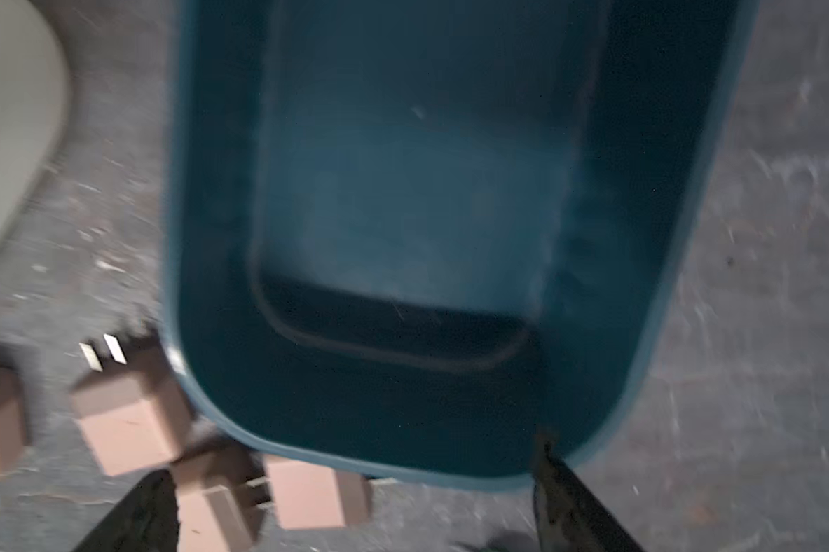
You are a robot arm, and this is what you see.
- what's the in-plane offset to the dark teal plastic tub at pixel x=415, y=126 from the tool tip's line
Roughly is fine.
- Right by 3 cm, up by 4 cm.
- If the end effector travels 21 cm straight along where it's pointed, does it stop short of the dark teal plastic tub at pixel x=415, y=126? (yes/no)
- No.
